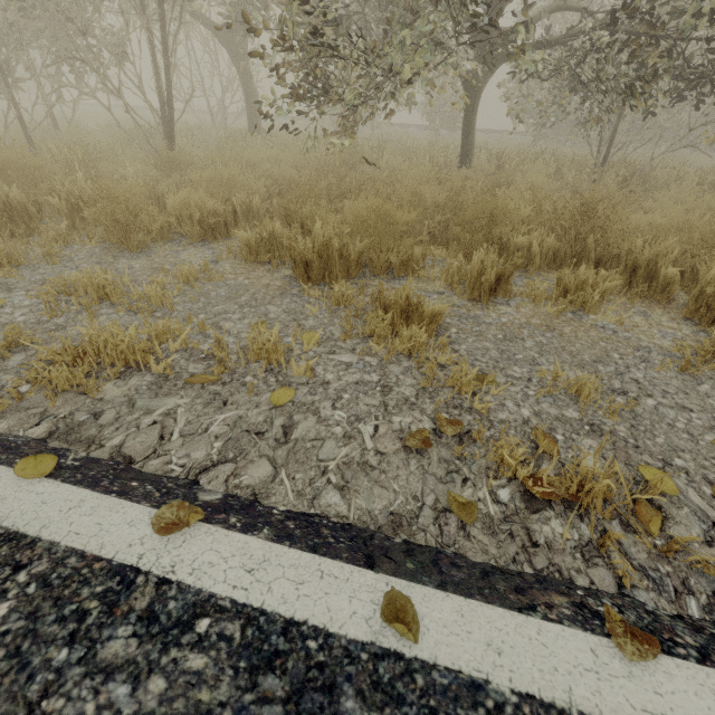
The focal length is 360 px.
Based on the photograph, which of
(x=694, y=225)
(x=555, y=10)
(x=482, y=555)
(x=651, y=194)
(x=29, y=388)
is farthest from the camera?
(x=555, y=10)

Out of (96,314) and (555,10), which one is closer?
(96,314)

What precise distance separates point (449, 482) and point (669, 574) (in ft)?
2.27

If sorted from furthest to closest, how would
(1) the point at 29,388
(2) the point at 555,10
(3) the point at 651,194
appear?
(2) the point at 555,10
(3) the point at 651,194
(1) the point at 29,388

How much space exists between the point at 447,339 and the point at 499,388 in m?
0.57

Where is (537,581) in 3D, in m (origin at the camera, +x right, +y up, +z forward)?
(0.53, -0.65, 1.04)

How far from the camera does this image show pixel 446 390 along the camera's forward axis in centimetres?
186

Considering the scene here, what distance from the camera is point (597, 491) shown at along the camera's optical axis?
1200mm

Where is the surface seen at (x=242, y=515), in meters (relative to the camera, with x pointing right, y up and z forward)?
(-0.36, -0.49, 1.12)

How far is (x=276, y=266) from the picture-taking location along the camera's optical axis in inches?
121

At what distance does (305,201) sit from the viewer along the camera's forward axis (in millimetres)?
3795

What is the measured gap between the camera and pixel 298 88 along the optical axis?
15.1ft

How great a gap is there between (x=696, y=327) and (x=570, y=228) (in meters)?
1.49

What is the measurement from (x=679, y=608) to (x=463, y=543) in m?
0.61

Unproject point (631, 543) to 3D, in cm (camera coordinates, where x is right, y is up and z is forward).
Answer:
(92, -62, 120)

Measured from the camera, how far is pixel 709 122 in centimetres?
620

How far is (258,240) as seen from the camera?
3199 millimetres

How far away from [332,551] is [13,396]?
1.51m

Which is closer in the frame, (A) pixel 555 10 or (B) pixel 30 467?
(B) pixel 30 467

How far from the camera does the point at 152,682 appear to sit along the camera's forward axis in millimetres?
738

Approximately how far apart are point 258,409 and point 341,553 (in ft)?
2.72

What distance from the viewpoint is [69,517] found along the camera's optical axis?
3.39 ft

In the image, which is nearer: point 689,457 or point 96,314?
point 689,457
